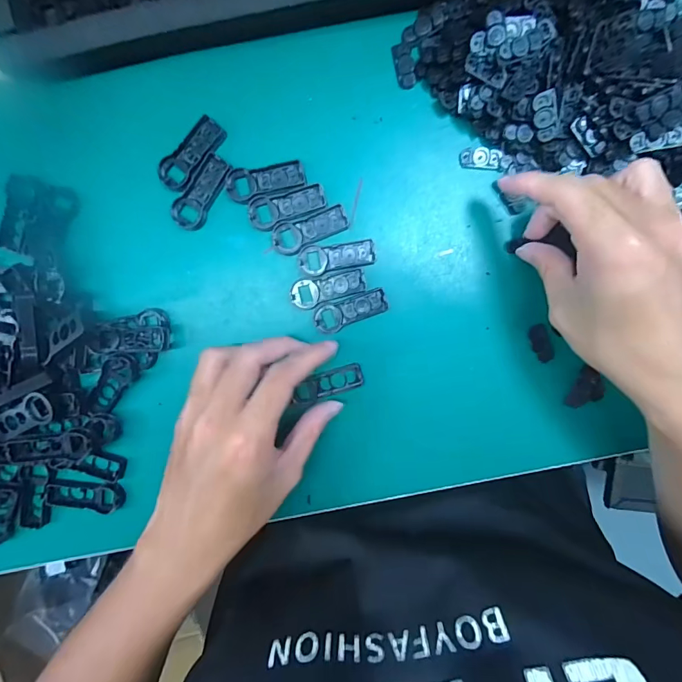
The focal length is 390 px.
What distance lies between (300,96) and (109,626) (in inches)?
14.38

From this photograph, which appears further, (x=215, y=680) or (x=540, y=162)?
(x=540, y=162)

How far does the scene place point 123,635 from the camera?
0.237 metres

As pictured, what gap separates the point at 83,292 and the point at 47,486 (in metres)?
0.148

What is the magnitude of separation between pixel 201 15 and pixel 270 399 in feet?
0.783

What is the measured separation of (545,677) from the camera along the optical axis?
0.566ft

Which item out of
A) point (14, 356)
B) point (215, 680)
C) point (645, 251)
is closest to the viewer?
point (645, 251)

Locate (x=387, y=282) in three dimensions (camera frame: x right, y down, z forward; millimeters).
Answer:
(33, -42, 281)

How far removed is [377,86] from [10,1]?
230 millimetres

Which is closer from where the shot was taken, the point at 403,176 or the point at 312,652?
the point at 312,652

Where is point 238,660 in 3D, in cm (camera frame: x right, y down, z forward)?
(-5.6, 17.5, 21.3)

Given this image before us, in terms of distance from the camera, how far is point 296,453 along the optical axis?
260 millimetres

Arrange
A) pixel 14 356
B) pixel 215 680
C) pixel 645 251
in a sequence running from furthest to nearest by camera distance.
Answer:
pixel 14 356 → pixel 215 680 → pixel 645 251

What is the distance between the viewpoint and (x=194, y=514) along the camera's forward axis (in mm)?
227

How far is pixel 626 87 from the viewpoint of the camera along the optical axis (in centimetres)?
24.6

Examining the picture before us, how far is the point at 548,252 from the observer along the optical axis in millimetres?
251

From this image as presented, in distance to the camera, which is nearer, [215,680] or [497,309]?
[215,680]

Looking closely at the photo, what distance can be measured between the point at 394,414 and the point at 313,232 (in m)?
0.148

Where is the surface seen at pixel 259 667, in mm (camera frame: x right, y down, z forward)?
(-43, 171, 204)

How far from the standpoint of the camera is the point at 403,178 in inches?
10.77

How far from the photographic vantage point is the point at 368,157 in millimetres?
272

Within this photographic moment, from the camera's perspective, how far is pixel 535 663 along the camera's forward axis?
0.178 meters

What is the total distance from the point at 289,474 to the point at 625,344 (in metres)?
0.209
